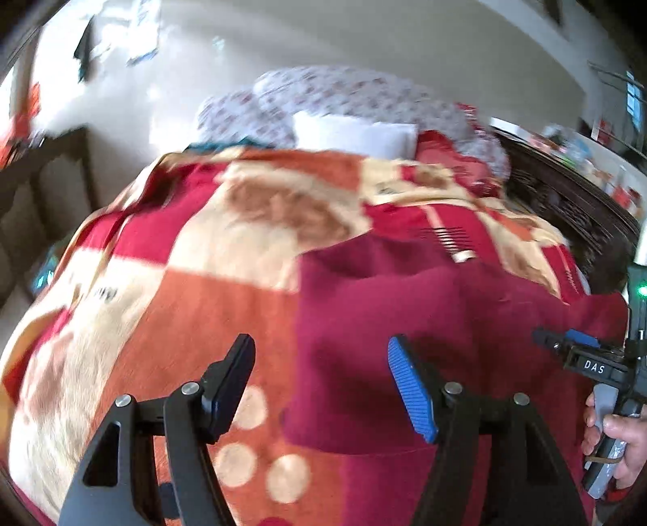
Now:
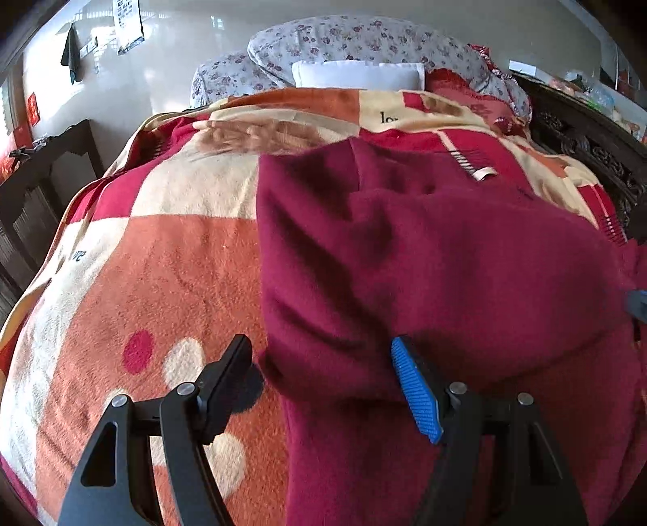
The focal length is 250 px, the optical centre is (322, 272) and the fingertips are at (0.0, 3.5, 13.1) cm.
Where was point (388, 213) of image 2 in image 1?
[393, 294]
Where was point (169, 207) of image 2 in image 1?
[213, 269]
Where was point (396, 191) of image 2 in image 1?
[398, 276]
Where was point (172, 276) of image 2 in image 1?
[223, 335]
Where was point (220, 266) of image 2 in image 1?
[269, 332]
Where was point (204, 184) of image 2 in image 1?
[249, 255]
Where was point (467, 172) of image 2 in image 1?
[450, 252]
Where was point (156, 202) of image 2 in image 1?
[198, 260]
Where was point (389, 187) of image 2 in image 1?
[393, 273]
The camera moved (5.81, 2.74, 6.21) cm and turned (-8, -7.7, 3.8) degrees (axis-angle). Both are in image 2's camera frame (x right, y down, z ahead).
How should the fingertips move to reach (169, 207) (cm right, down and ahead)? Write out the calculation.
In image 1: (213, 269)
Lens distortion: too large to triangulate
Depth by eye ≈ 19.1 cm
Right of the camera ≈ -14.0 cm
Down from the camera ≈ -5.9 cm
From the fingertips = (right, down, depth) − fingertips = (-14.0, -5.9, 19.1) − (0.0, 3.5, 13.1) = (-14.0, -9.4, 6.0) cm
Would closing now pinch that exact spot? no
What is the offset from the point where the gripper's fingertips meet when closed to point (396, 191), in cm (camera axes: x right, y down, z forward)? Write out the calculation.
In image 1: (398, 276)
Lens distortion: too large to triangulate
Depth by eye ≈ 15.6 cm
Right of the camera ≈ 5.0 cm
Down from the camera ≈ -5.4 cm
From the fingertips = (right, down, depth) − fingertips = (5.0, -5.4, 15.6) − (0.0, 3.5, 13.1) = (5.0, -8.9, 2.5) cm
Would closing now pinch that exact spot? no
